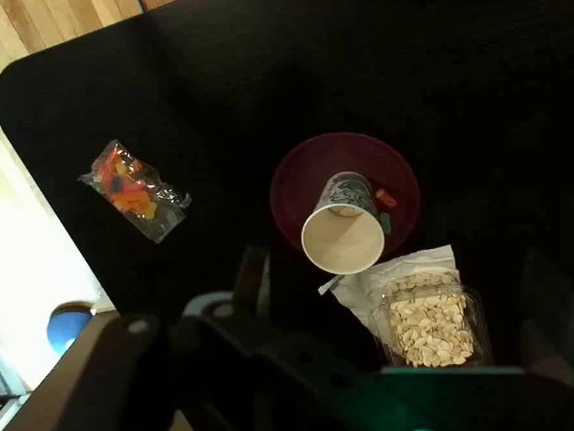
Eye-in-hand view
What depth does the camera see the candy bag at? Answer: Along the camera's viewing axis, the candy bag is 63.4 cm out.
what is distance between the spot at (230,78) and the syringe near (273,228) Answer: I don't see the syringe anywhere in the frame.
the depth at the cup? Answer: Relative to the camera, the cup sits at a depth of 58.8 cm.
